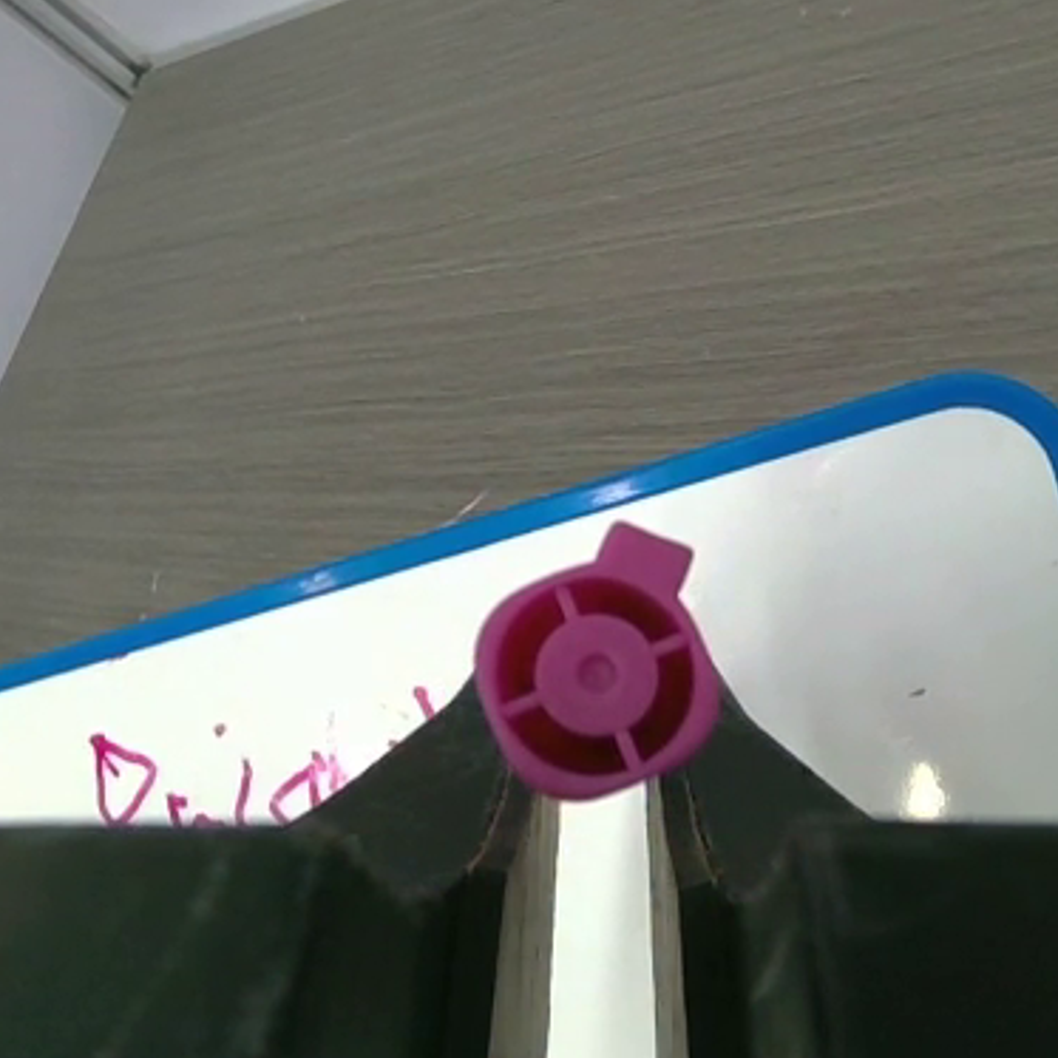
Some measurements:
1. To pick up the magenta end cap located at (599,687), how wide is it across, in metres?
roughly 0.017 m
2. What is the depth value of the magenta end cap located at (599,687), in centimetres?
roughly 8.2 cm
